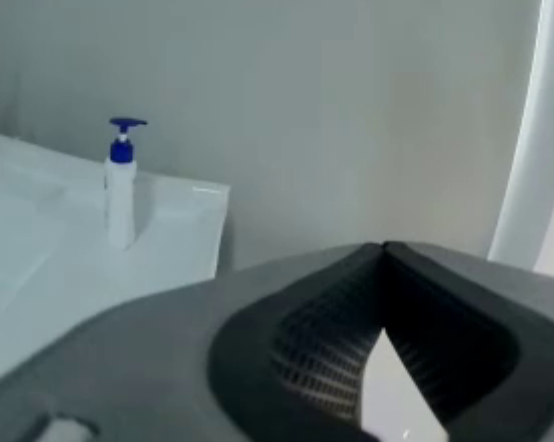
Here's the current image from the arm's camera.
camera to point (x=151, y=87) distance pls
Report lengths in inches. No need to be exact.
24 in
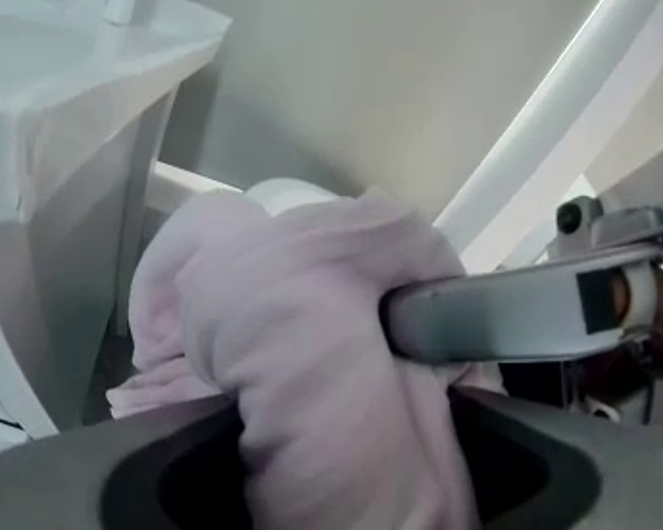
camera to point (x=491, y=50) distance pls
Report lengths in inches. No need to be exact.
23 in
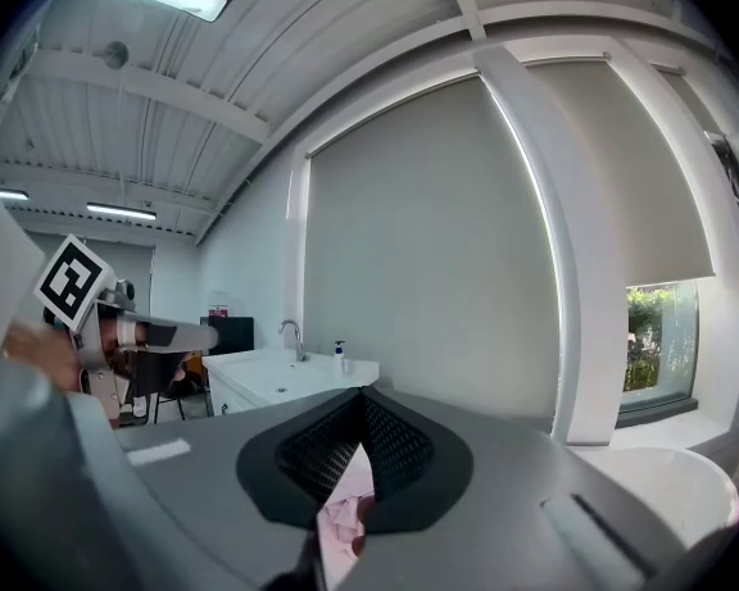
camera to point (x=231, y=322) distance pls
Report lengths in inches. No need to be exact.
56 in
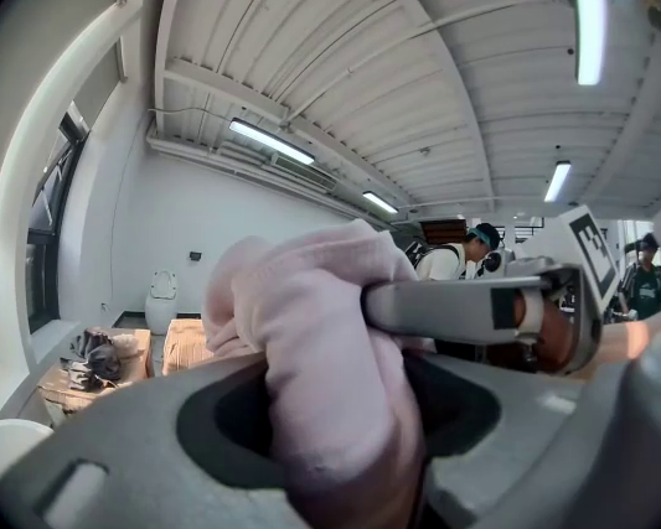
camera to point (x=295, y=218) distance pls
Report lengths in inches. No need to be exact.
151 in
